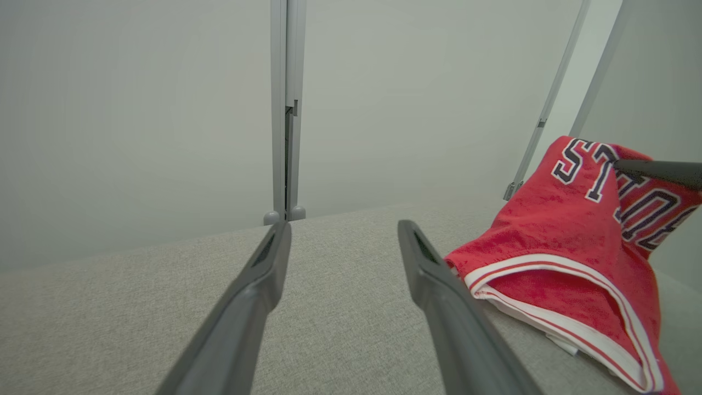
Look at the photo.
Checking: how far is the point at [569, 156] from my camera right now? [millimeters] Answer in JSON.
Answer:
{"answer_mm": 277}
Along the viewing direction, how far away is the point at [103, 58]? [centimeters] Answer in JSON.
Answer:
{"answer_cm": 39.0}
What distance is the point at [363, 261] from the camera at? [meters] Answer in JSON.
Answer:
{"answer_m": 0.304}
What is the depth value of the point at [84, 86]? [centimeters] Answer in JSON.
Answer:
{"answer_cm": 39.2}
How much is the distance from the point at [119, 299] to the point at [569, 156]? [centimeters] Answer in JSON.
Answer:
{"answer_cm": 45.4}
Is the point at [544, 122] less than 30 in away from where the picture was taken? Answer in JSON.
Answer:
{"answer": false}
